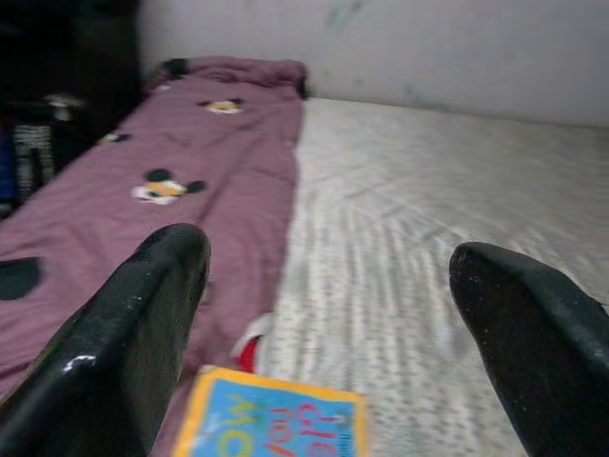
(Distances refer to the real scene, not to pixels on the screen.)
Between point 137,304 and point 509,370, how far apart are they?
71 millimetres

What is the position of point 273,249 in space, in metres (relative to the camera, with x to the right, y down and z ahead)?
(-0.052, 0.033, 0.619)

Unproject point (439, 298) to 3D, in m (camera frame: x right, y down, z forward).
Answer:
(0.204, 0.107, 0.594)

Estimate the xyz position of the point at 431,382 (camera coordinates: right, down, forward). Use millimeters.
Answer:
(153, 188, 472)

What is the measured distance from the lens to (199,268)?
0.315ft

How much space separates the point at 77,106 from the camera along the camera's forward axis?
1125mm

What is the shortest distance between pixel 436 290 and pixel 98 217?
567mm

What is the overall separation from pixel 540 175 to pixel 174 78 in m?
1.145

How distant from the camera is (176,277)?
78 mm

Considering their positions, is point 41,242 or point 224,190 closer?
point 41,242

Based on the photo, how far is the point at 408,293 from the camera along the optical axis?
598mm

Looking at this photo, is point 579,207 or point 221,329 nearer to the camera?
point 221,329

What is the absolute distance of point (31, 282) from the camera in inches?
20.55

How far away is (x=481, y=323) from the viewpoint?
8.7 cm

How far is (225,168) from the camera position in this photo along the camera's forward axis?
0.824 meters

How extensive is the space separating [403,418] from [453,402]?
0.068 meters

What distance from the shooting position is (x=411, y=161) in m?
1.009

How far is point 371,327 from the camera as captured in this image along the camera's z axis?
1.754 ft

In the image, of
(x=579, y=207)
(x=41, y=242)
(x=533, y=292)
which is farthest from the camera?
(x=579, y=207)

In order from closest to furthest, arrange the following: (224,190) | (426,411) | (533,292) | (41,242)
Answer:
(533,292) < (426,411) < (41,242) < (224,190)

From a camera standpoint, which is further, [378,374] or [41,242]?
[41,242]

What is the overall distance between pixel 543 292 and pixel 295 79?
51.32 inches
